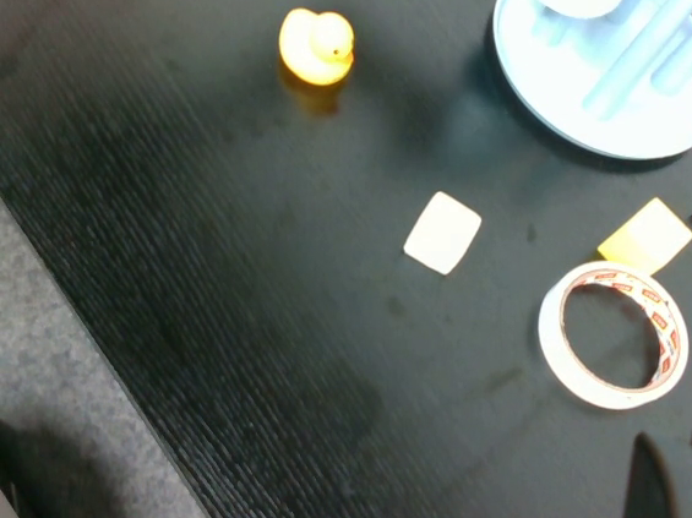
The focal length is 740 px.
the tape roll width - 93 millimetres
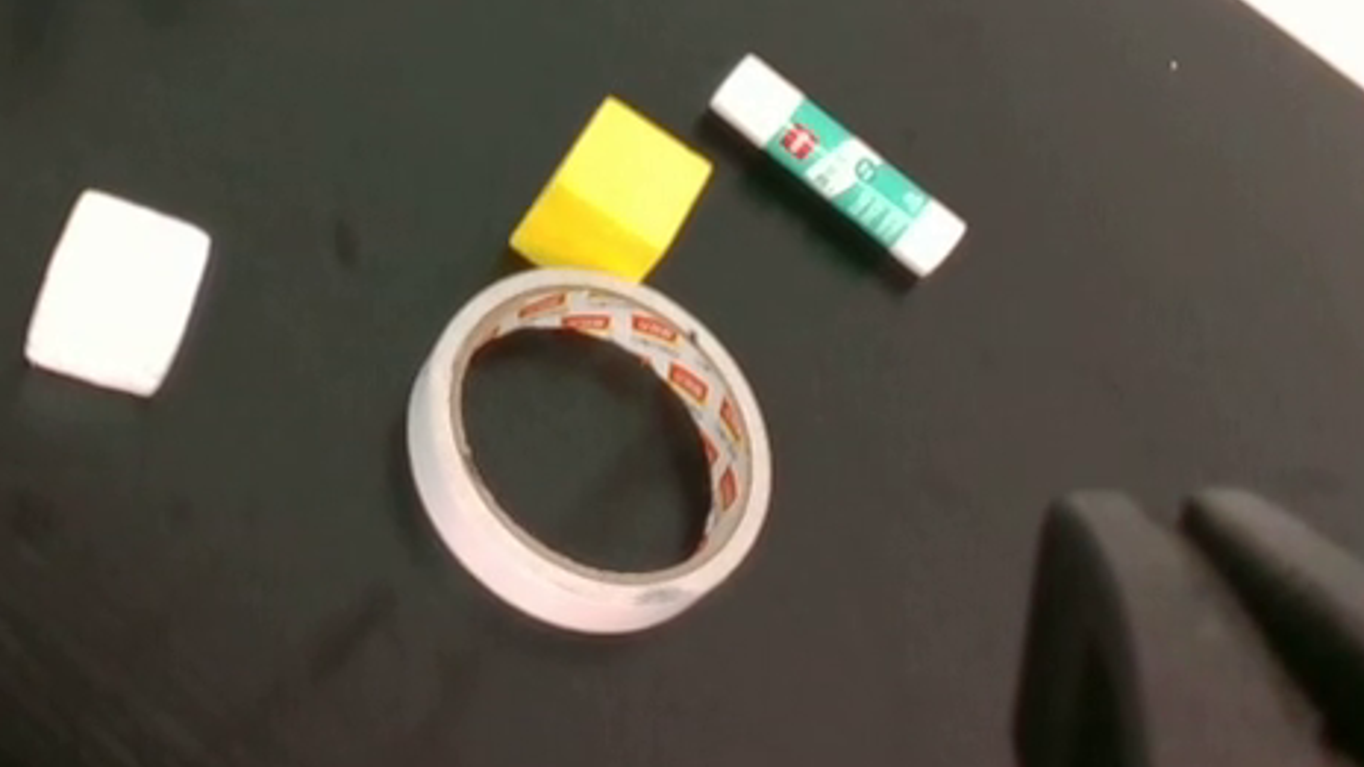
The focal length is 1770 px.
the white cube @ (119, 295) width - 35 millimetres
